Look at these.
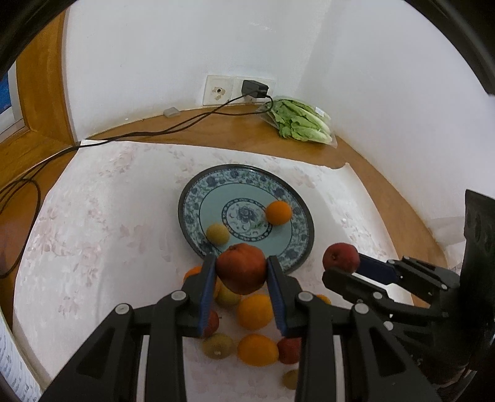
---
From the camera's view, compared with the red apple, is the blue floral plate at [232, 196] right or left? left
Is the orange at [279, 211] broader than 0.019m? yes
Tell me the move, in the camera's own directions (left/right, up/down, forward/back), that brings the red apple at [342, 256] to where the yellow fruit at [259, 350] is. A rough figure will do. left 0.06m, then down 0.08m, then forward 0.00m
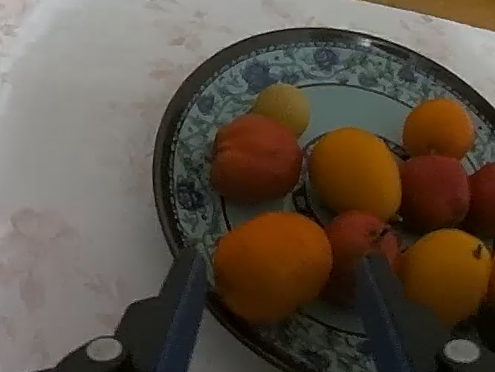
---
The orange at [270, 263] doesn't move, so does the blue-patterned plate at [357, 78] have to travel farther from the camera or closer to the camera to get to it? closer
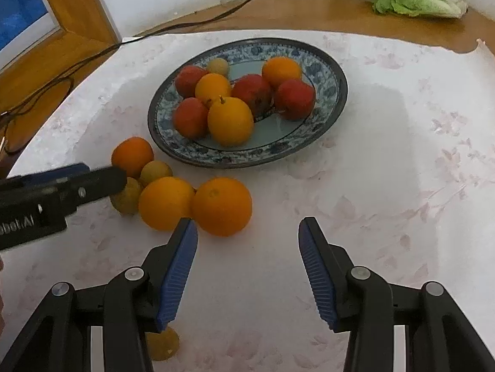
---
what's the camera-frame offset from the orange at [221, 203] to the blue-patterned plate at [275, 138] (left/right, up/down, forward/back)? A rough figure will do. right 0.03m, then up 0.04m, then forward 0.05m
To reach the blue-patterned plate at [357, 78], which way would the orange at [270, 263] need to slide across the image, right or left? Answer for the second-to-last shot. right
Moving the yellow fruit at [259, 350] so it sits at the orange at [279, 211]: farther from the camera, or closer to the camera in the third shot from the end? farther
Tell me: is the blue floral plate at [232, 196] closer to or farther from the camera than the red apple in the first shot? farther
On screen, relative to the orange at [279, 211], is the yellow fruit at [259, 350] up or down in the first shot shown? down
